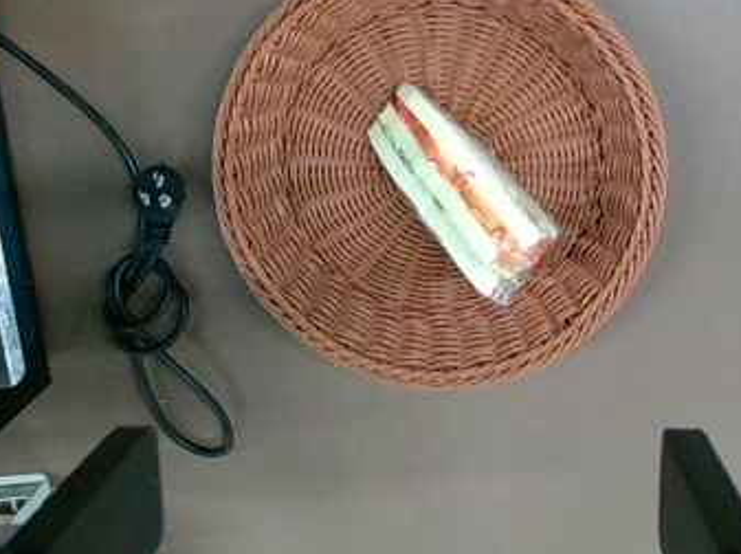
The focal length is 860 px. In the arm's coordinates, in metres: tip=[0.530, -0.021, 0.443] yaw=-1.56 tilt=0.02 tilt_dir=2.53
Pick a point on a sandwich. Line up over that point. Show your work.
Sandwich: pixel (460, 194)
Spot straight below the gripper: (466, 142)
Error right in the picture ~ -0.003 m
Error up in the picture ~ -0.028 m
Picture right, in the arm's axes = (cos(yaw), sin(yaw)) = (cos(-1.56), sin(-1.56)) = (0.011, -1.000)
Picture up, in the arm's axes = (-sin(yaw), cos(yaw)) = (1.000, 0.011)
Move = error right * picture right + error up * picture up = -0.003 * (0.011, -1.000) + (-0.028) * (1.000, 0.011) = (-0.028, 0.003) m
New position = tip + move = (0.530, -0.021) + (-0.028, 0.003) = (0.502, -0.018) m
Distance to move = sqrt((-0.028)**2 + 0.003**2) = 0.028 m
Lined up already (within 0.02 m)? 0.028 >= 0.02, so no
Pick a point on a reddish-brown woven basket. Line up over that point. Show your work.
Reddish-brown woven basket: pixel (322, 225)
Spot straight below the gripper: (466, 142)
Error right in the picture ~ -0.104 m
Error up in the picture ~ -0.068 m
Picture right, in the arm's axes = (cos(yaw), sin(yaw)) = (cos(-1.56), sin(-1.56)) = (0.011, -1.000)
Picture up, in the arm's axes = (-sin(yaw), cos(yaw)) = (1.000, 0.011)
Move = error right * picture right + error up * picture up = -0.104 * (0.011, -1.000) + (-0.068) * (1.000, 0.011) = (-0.069, 0.103) m
New position = tip + move = (0.530, -0.021) + (-0.069, 0.103) = (0.461, 0.082) m
Distance to move = sqrt((-0.069)**2 + 0.103**2) = 0.124 m
Lined up already (within 0.02 m)? 0.124 >= 0.02, so no
